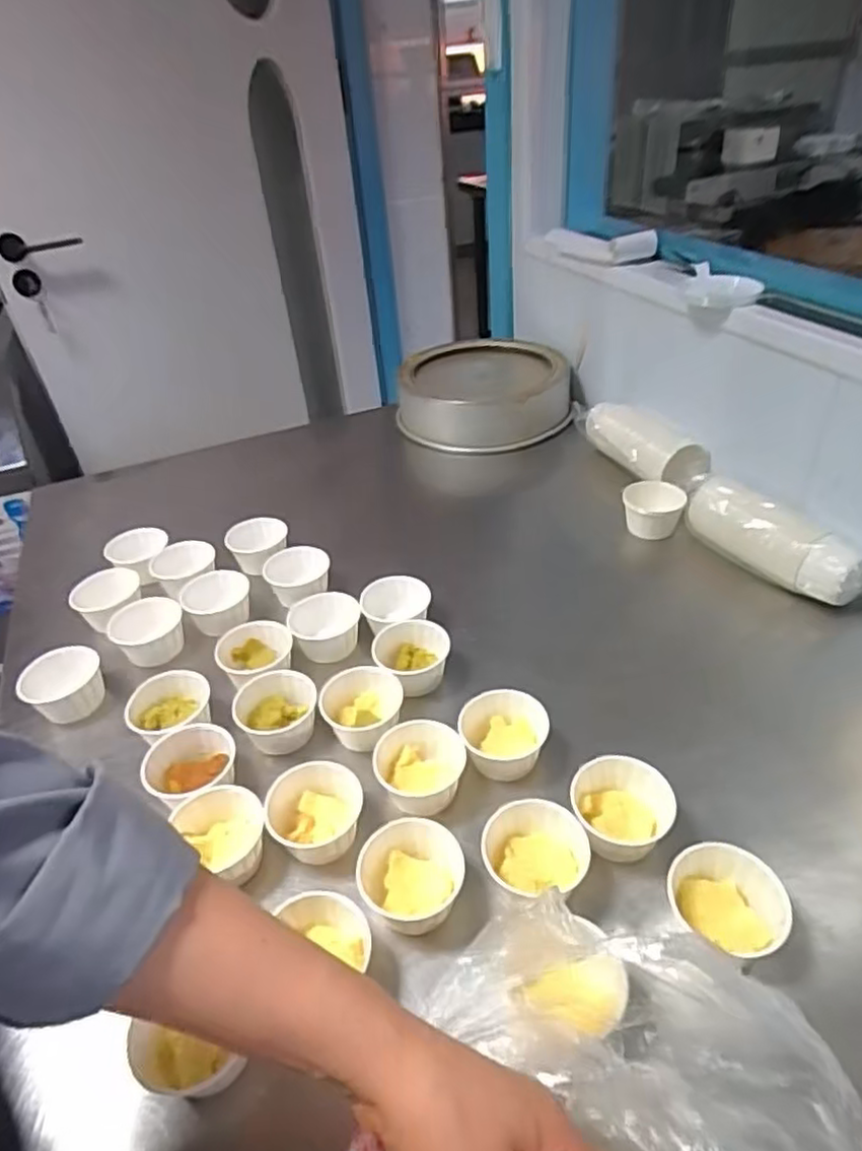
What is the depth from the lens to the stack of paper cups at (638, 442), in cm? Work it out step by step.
Edges: (591, 407), (698, 483)
True size across the view ≈ 16.4 cm
Apparent size = √((698 - 591)² + (483 - 407)²) = 131 px
Focal length ≈ 680 px
Depth = focal length · true size / apparent size = 680 · 16.4 / 131 = 85.1 cm
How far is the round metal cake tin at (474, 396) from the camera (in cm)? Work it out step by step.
Edges: (397, 396), (572, 396)
True size across the view ≈ 26.0 cm
Apparent size = 572 - 397 = 175 px
Depth = focal length · true size / apparent size = 680 · 26.0 / 175 = 101.0 cm
